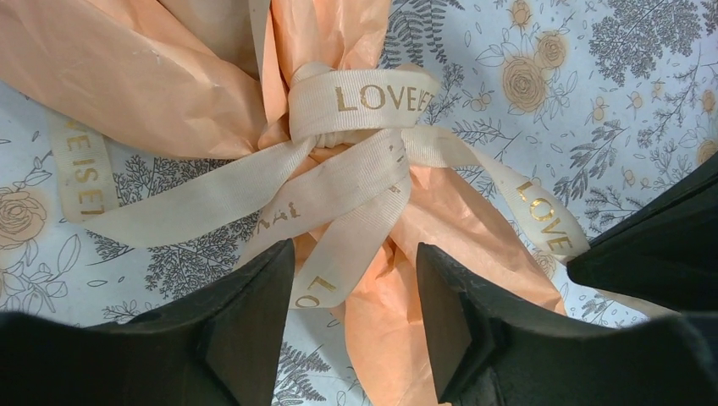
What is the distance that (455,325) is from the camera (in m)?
0.093

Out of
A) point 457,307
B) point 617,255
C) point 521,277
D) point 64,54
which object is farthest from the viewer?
point 521,277

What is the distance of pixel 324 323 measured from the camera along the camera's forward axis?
0.749 ft

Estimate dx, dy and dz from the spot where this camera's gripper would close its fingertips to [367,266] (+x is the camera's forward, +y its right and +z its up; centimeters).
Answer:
(1.2, 0.5, -0.7)

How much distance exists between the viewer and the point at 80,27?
0.420 ft

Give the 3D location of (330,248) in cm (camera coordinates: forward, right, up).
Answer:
(15.8, -1.3, -1.8)

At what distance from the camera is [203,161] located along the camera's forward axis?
0.206 meters

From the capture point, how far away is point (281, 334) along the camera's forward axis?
12.5cm

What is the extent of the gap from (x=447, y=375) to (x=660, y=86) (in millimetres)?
368

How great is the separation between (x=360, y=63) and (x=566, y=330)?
0.551 feet

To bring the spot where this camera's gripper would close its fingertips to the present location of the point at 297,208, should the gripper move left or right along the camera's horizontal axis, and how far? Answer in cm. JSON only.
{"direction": "left", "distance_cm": 2.6}

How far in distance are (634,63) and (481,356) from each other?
14.22 inches

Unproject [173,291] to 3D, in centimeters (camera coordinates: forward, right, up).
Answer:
(20.4, -10.5, -4.7)

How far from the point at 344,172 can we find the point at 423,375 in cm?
12.5

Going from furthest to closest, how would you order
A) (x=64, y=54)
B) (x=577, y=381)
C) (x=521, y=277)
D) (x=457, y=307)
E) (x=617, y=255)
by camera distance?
(x=521, y=277) → (x=617, y=255) → (x=64, y=54) → (x=457, y=307) → (x=577, y=381)

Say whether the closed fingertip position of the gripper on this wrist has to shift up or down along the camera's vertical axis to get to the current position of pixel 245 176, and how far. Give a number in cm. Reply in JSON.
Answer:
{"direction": "up", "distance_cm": 3.2}

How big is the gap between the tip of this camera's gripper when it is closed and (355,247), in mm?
11

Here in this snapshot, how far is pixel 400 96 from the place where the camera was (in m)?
0.156

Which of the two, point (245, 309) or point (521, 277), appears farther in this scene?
point (521, 277)

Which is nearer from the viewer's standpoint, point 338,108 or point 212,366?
point 212,366

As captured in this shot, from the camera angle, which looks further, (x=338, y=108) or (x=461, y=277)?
(x=338, y=108)

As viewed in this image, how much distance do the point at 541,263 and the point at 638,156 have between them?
0.140 m

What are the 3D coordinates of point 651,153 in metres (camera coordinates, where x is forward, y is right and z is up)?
(0.319, 0.258, 0.048)

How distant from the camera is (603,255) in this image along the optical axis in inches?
6.45

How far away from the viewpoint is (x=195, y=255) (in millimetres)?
207

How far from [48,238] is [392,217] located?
0.178 meters

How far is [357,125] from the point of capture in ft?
0.480
